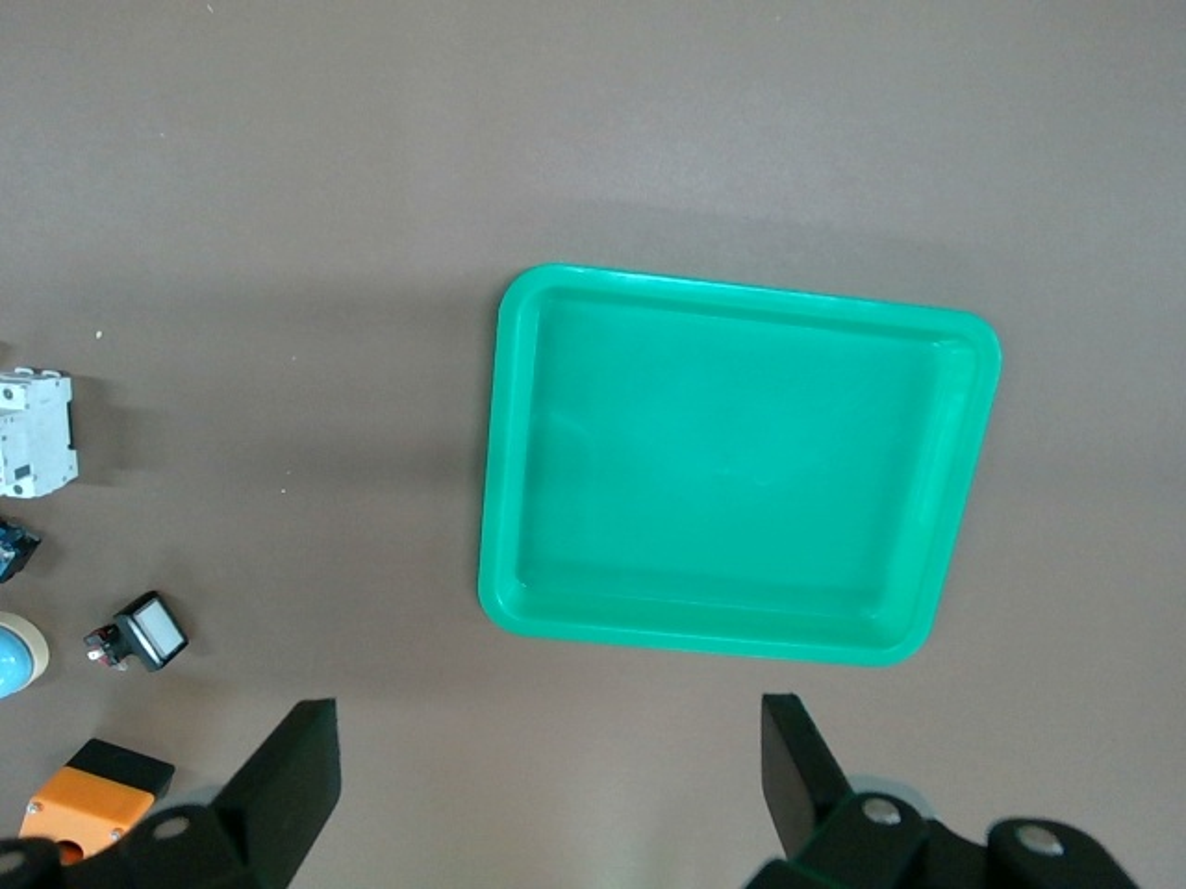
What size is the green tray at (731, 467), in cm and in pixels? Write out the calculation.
Actual span ≈ 33.5 cm
Edges: (489, 444), (967, 494)
Span in pixels = √((967 - 489)² + (494 - 444)²) = 481 px
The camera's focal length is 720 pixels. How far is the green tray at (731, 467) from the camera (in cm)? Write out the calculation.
Distance from the camera = focal length · actual span / span in pixels = 720 · 33.5 / 481 = 50.1 cm
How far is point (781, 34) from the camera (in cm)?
44.0
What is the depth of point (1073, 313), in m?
0.49
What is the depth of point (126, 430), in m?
0.50
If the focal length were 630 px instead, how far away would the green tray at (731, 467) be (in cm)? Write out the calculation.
Distance from the camera = focal length · actual span / span in pixels = 630 · 33.5 / 481 = 43.9 cm
